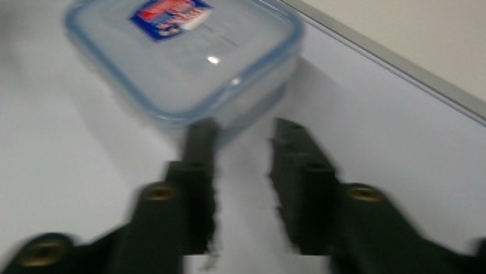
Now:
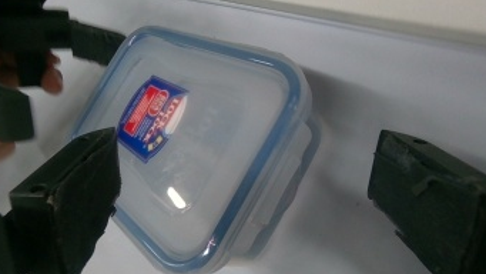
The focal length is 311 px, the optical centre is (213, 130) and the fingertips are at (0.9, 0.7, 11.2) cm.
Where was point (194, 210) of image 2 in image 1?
[191, 83]
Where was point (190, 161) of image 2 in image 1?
[198, 51]
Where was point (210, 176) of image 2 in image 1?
[212, 64]
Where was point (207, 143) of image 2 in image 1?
[217, 44]
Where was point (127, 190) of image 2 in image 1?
[126, 57]
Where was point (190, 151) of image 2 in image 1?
[200, 45]
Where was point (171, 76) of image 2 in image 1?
out of view
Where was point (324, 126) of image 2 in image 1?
[290, 89]
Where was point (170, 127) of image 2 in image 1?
[189, 26]
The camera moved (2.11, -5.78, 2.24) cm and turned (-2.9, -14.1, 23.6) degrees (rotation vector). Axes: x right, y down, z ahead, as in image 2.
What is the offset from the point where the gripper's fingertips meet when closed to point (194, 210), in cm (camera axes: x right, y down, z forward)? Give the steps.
Same point in image 1: (191, 83)
Lens distortion: small
Corrected for the turn = (191, 83) rotated by (2.9, 14.1, -23.6) degrees = (245, 64)
Shift in y = 64 − 210 = -146 px
Pixels from centre = 64 − 130 = -66 px
Depth = (focal length × move down − pixels from centre × move ahead) / shift = (311 × (-5.78) − (-66) × 2.24) / (-146) = (-1797.58 − (-147.84)) / (-146) = -1649.74 / (-146) = 11.3 cm
Right of the camera = (x − centre x) × depth / focal length = (194 − 213) × 11.3 / 311 = -0.7 cm
Down from the camera = (y − centre y) × depth / focal length = (210 − 130) × 11.3 / 311 = 2.9 cm
Offset = (right, down, depth) − fingertips = (-0.7, 2.9, 11.3) − (0.9, 0.7, 11.2) = (-1.6, 2.2, 0.1) cm
Between the fingers? no
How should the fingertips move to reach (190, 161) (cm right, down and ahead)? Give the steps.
Same point in image 1: (198, 51)
Lens distortion: small
Corrected for the turn = (198, 51) rotated by (2.9, 14.1, -23.6) degrees = (239, 31)
Shift in y = 31 − 161 = -130 px
Pixels from centre = 31 − 130 = -99 px
Depth = (focal length × move down − pixels from centre × move ahead) / shift = (311 × (-5.78) − (-99) × 2.24) / (-130) = (-1797.58 − (-221.76)) / (-130) = -1575.82 / (-130) = 12.1 cm
Right of the camera = (x − centre x) × depth / focal length = (190 − 213) × 12.1 / 311 = -0.9 cm
Down from the camera = (y − centre y) × depth / focal length = (161 − 130) × 12.1 / 311 = 1.2 cm
Offset = (right, down, depth) − fingertips = (-0.9, 1.2, 12.1) − (0.9, 0.7, 11.2) = (-1.8, 0.5, 0.9) cm
Between the fingers? maybe
